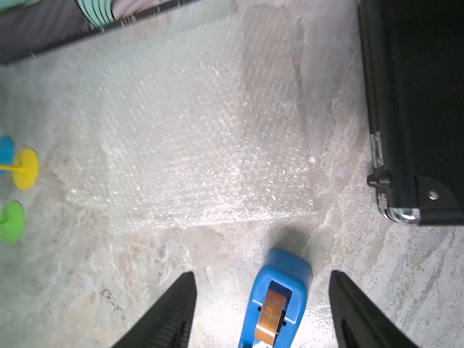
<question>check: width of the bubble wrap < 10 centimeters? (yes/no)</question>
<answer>No.</answer>
